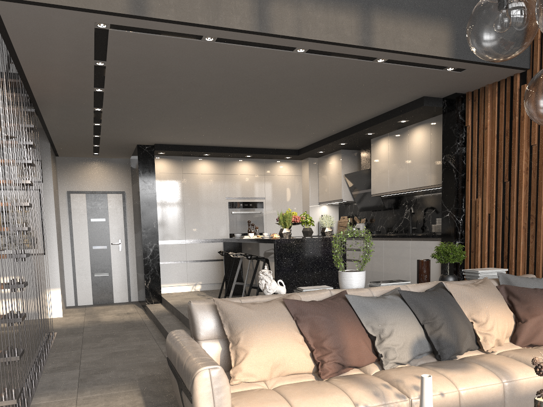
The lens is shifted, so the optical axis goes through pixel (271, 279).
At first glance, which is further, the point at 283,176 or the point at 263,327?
the point at 283,176

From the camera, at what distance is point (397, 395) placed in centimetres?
245

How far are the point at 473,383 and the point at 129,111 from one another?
458 cm

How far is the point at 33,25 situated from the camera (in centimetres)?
310

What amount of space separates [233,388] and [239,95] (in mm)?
3378

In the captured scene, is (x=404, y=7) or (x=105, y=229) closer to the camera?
(x=404, y=7)

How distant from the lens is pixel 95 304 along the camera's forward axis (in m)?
8.44

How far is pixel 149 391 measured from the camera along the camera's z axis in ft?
12.0

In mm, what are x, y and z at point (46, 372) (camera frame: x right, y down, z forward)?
(-2075, 860, 4278)

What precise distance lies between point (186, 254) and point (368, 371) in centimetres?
560

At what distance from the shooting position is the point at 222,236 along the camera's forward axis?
322 inches

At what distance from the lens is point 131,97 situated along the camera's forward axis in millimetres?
4762

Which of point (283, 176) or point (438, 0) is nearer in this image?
point (438, 0)

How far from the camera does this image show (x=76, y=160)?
8.21 metres

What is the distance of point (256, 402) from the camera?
2.29 meters

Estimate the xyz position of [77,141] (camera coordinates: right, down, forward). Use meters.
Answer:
(-2.86, -2.04, 6.86)

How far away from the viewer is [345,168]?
25.1ft

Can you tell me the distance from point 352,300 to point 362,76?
7.92ft

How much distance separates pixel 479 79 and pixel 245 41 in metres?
2.45

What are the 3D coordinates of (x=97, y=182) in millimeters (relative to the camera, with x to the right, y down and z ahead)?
(-3133, -1741, 8374)

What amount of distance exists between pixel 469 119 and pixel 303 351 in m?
3.57

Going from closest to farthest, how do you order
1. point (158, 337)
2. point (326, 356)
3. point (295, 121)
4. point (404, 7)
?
point (326, 356), point (404, 7), point (158, 337), point (295, 121)

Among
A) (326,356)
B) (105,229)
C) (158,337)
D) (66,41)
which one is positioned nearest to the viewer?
(326,356)
